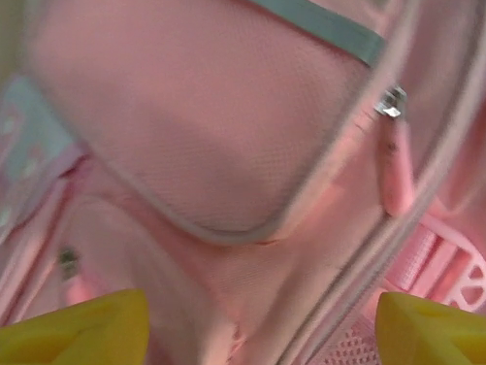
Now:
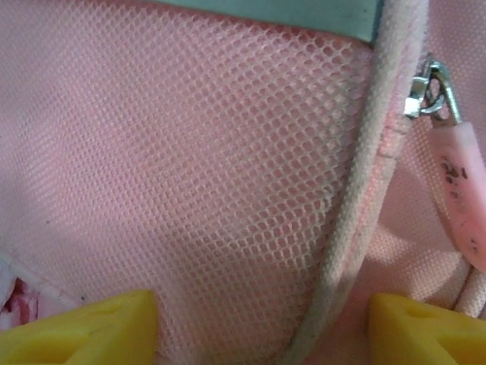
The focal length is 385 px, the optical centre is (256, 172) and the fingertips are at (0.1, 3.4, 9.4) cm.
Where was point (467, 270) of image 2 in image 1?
[382, 215]
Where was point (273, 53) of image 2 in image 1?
[313, 55]
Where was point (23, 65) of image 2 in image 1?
[155, 12]
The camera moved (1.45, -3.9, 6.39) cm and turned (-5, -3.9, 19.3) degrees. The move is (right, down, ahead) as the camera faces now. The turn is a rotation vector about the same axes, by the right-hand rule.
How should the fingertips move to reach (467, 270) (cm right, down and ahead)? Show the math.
Match in image 1: (382, 215)
Lens distortion: small
Without the rotation = (382, 215) rotated by (5, 3.9, -19.3) degrees = (413, 133)
Shift in y = 133 - 270 = -137 px
Pixels from centre = 133 - 172 = -39 px
Depth = (focal length * move down - pixels from centre * move ahead) / shift = (385 * (-3.9) - (-39) * 6.39) / (-137) = (-1501.5 - (-249.21)) / (-137) = -1252.29 / (-137) = 9.1 cm
Right of the camera = (x - centre x) * depth / focal length = (467 - 256) * 9.1 / 385 = 5.0 cm
Down from the camera = (y - centre y) * depth / focal length = (270 - 172) * 9.1 / 385 = 2.3 cm
From the fingertips = (right, down, depth) - fingertips = (5.0, 2.3, 9.1) - (0.1, 3.4, 9.4) = (4.9, -1.1, -0.3) cm
If I closed now, would that point be between the fingertips? maybe
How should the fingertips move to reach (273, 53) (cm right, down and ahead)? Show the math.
Match in image 1: (313, 55)
Lens distortion: small
Without the rotation = (313, 55) rotated by (5, 3.9, -19.3) degrees = (292, -1)
Shift in y = -1 - 53 = -54 px
Pixels from centre = -1 - 172 = -173 px
Depth = (focal length * move down - pixels from centre * move ahead) / shift = (385 * (-3.9) - (-173) * 6.39) / (-54) = (-1501.5 - (-1105.47)) / (-54) = -396.03 / (-54) = 7.3 cm
Right of the camera = (x - centre x) * depth / focal length = (273 - 256) * 7.3 / 385 = 0.3 cm
Down from the camera = (y - centre y) * depth / focal length = (53 - 172) * 7.3 / 385 = -2.3 cm
From the fingertips = (right, down, depth) - fingertips = (0.3, -2.3, 7.3) - (0.1, 3.4, 9.4) = (0.2, -5.7, -2.1) cm
If I closed now, would that point be between the fingertips? no
